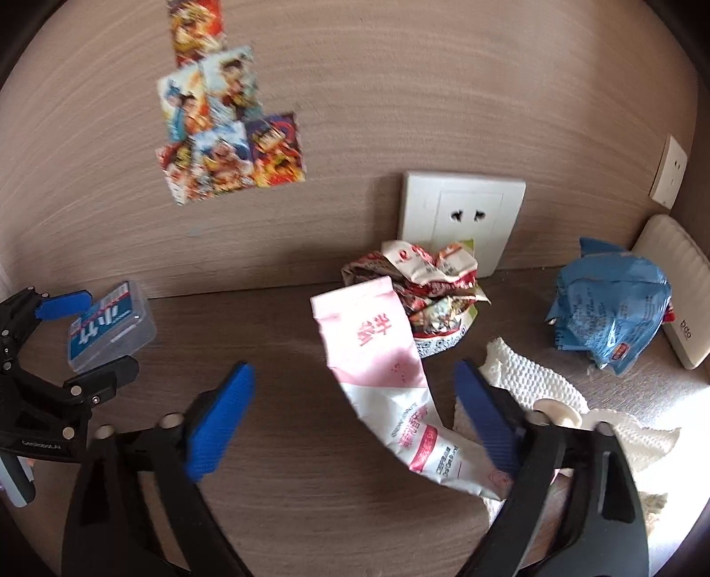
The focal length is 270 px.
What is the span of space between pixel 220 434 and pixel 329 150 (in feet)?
0.455

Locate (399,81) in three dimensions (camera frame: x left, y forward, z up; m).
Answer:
(-0.022, 0.103, 0.103)

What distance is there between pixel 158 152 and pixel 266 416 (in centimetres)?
16.2

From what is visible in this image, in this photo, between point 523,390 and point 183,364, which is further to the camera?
point 183,364

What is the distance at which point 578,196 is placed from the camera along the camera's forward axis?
153 mm

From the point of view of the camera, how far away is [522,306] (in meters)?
0.180

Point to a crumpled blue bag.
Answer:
(612, 311)

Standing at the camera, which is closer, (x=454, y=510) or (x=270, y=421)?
(x=454, y=510)

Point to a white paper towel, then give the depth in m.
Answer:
(533, 382), 0.117 m

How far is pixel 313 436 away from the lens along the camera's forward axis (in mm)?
124

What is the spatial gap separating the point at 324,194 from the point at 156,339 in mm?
160

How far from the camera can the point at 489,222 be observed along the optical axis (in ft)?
0.523

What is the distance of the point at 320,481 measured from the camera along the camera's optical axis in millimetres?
108

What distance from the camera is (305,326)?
0.569 feet

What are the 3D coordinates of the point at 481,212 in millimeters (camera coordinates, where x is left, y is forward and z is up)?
(-80, 154, 50)

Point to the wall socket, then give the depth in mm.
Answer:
[460, 217], 154 mm

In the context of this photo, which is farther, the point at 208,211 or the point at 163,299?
the point at 163,299

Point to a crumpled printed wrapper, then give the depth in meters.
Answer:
(426, 288), 0.131 meters

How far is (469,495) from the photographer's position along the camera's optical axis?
98 millimetres

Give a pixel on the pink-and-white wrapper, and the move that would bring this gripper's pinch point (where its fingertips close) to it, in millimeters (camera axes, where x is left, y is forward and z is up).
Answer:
(382, 377), offset (-10, -24, 2)

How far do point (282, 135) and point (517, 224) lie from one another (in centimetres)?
16.9

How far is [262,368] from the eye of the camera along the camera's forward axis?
15.2 centimetres
